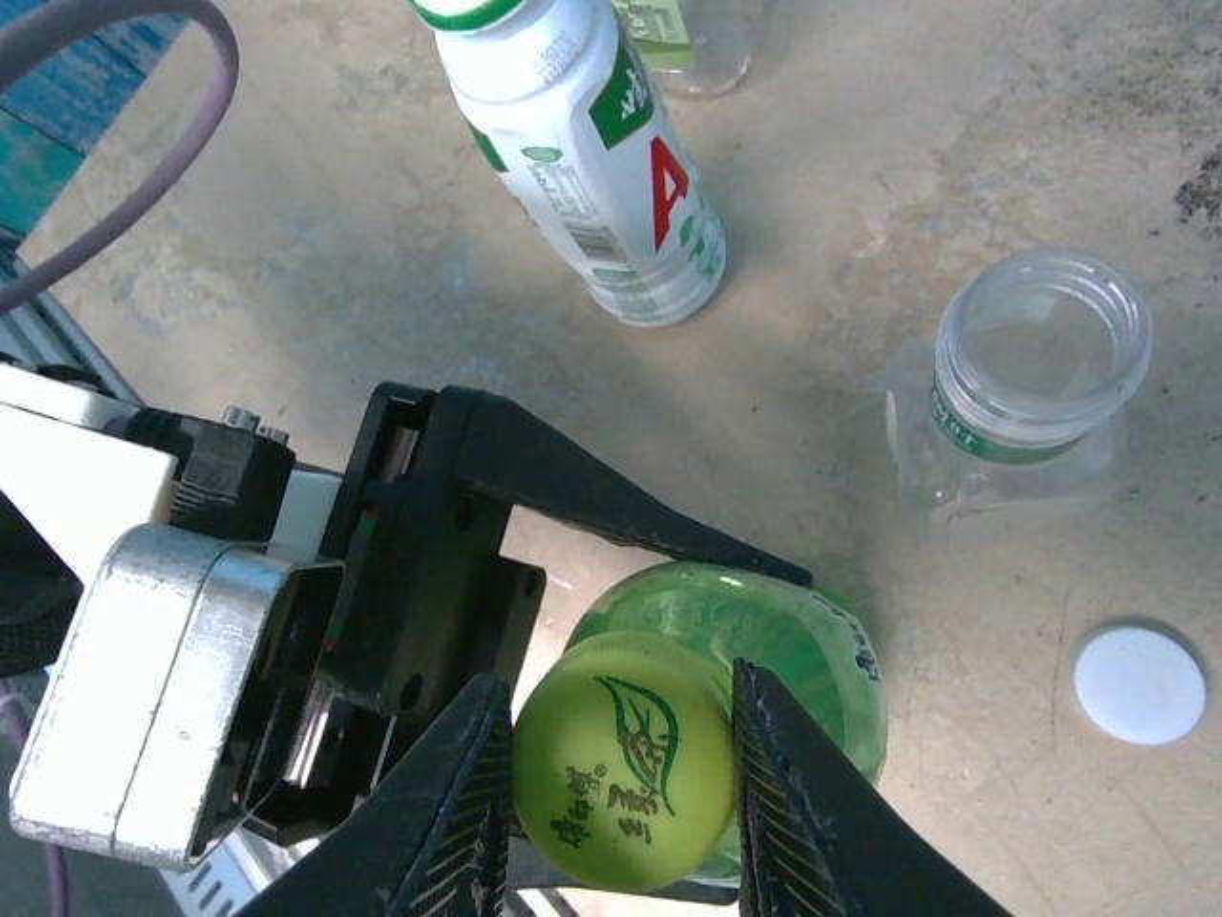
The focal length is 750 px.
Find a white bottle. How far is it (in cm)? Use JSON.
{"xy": [558, 96], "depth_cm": 20.9}
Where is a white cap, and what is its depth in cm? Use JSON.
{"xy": [1138, 682], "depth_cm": 25.6}
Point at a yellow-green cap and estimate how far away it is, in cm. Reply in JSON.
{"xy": [621, 736], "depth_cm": 9.2}
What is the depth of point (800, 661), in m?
0.13
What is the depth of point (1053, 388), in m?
0.15
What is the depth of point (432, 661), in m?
0.17
